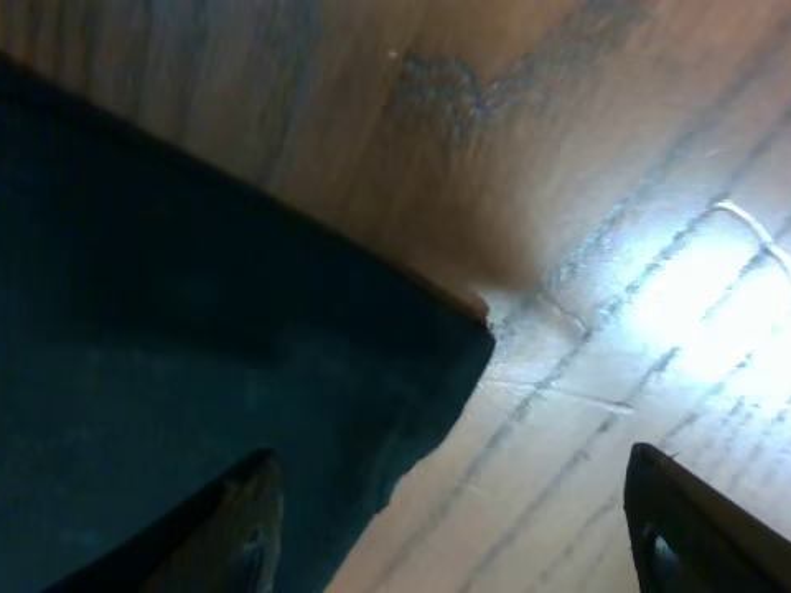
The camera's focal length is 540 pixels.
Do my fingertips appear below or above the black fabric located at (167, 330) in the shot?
below
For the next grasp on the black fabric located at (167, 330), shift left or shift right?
left
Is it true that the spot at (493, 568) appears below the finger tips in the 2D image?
yes
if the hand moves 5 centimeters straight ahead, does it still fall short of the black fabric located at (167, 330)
no
